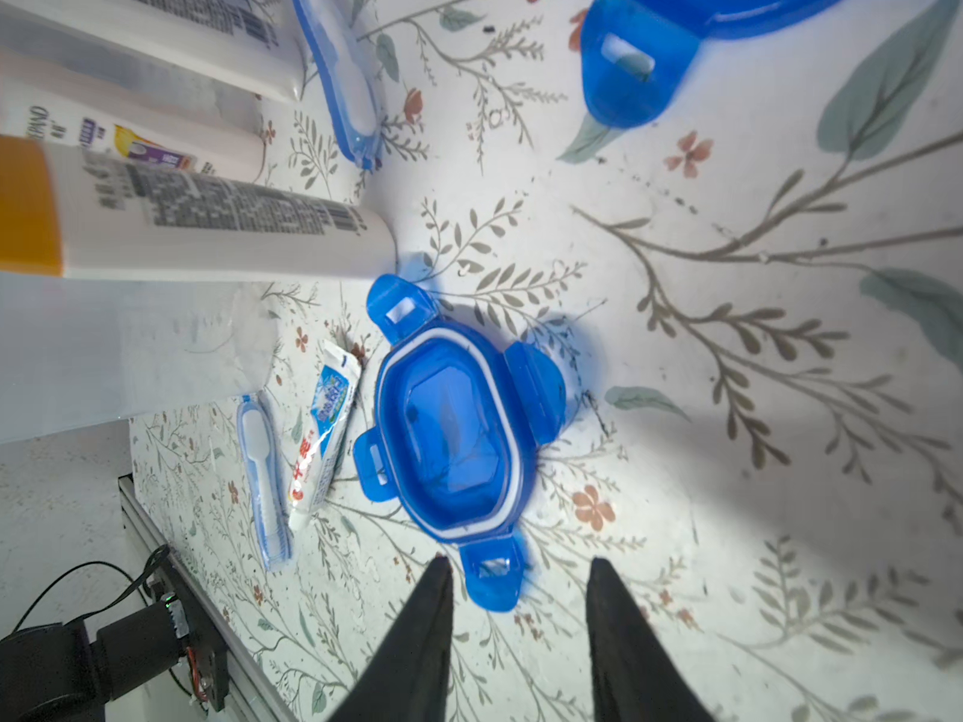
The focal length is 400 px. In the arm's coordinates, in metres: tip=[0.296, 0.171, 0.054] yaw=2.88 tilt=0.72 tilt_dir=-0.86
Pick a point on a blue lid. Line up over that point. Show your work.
Blue lid: pixel (470, 404)
Spot straight below the gripper: (605, 509)
Offset right in the picture ≈ -0.058 m
Offset up in the picture ≈ 0.026 m
Picture right, in the arm's axes = (cos(yaw), sin(yaw)) = (cos(2.88), sin(2.88)) = (-0.966, 0.259)
Picture up, in the arm's axes = (-sin(yaw), cos(yaw)) = (-0.259, -0.966)
Move = offset right × picture right + offset up × picture up = -0.058 × (-0.966, 0.259) + 0.026 × (-0.259, -0.966) = (0.049, -0.040) m
Target = tip + move = (0.296, 0.171) + (0.049, -0.040) = (0.345, 0.131) m
Distance to move = √(0.049² + (-0.040)²) = 0.063 m
Already lined up (within 0.02 m)? 0.063 ≥ 0.02, so no
